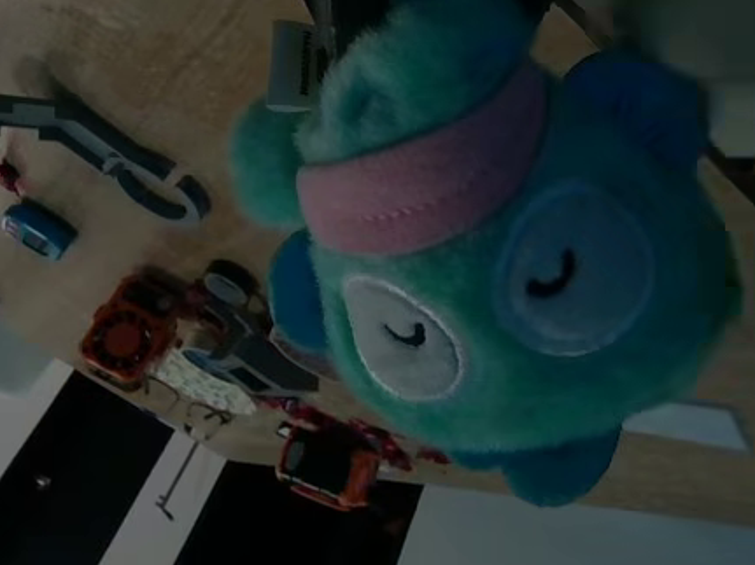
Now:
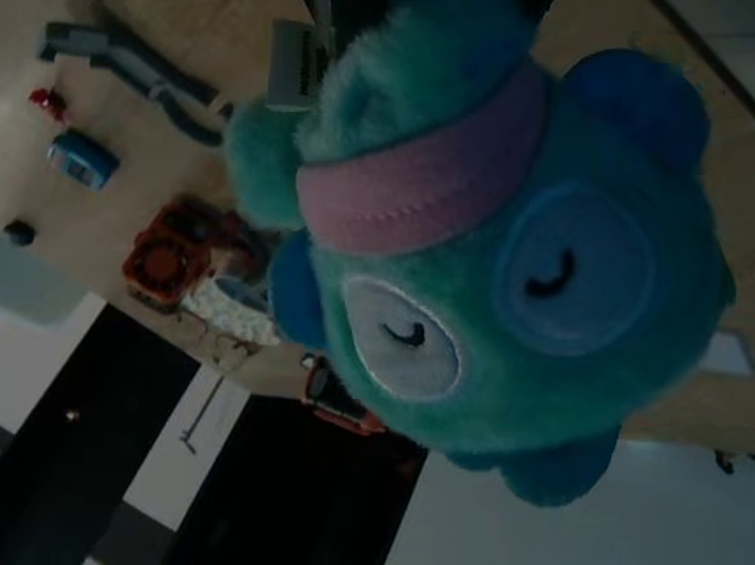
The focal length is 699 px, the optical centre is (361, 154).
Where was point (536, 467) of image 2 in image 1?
on the gripper
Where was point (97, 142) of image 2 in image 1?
[53, 212]
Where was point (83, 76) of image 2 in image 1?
[33, 147]
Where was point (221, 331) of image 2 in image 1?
[193, 400]
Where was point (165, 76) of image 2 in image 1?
[117, 149]
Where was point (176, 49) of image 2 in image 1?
[128, 120]
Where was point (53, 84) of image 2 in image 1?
[4, 155]
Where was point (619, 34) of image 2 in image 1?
hidden
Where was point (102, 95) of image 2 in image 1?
[55, 166]
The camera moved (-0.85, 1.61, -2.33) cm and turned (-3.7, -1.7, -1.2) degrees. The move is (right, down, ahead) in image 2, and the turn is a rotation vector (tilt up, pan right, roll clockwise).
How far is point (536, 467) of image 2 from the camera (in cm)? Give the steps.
Same point in image 1: it moves with the camera, so can't triangulate
Depth by eye ≈ 9.7 cm
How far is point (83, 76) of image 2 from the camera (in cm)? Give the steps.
Same point in image 1: (33, 147)
Lens distortion: small
With the camera's turn undone = (33, 147) rotated by (3.7, 1.7, 1.2) degrees = (58, 96)
Disparity in x = 58 - 83 = -25 px
Pixels from centre = 58 - 361 = -303 px
Depth = (focal length · move right - pixels from centre · move ahead) / disparity = (699 · (-0.85) - (-303) · (-2.33)) / (-25) = (-594.15 - 705.99) / (-25) = -1300.14 / (-25) = 52.0 cm
